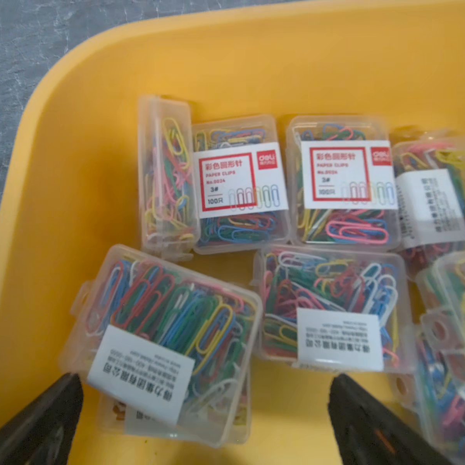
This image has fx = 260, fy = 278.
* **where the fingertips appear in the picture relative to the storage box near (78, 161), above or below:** below
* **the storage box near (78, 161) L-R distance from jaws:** left 5.9 centimetres
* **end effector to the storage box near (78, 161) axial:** 6.0 centimetres
